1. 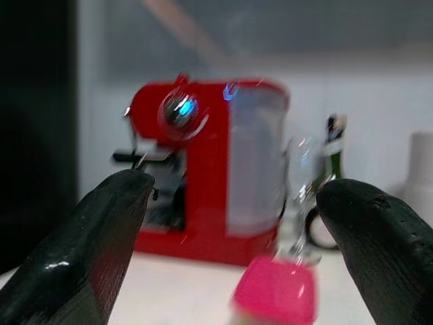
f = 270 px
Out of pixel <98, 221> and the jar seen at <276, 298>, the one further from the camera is the jar seen at <276, 298>.
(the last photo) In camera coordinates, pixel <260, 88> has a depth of 385 mm.
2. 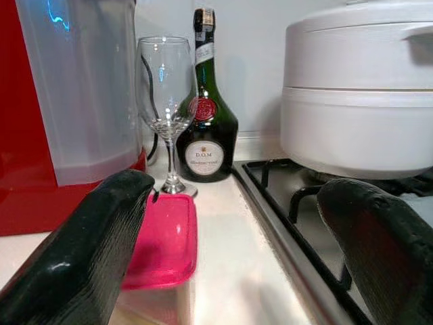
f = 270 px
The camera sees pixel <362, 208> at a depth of 77 mm.
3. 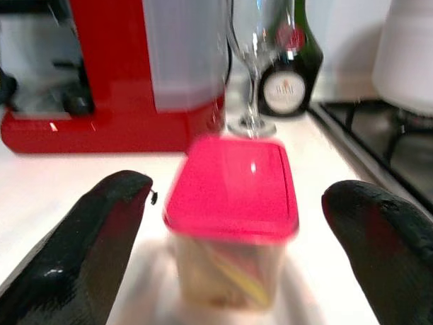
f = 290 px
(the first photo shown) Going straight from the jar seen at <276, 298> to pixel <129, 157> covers 400 mm.
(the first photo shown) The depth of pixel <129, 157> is 533 mm.
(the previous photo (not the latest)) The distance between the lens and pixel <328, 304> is 172 mm.
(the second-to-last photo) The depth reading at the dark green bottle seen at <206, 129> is 380 mm.
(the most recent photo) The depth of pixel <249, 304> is 154 mm.
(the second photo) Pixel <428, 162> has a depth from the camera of 283 mm.
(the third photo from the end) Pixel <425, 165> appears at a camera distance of 368 mm.
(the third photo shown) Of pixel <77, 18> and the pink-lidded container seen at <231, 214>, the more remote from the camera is pixel <77, 18>.
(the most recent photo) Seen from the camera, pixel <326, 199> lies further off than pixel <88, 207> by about 30 mm.
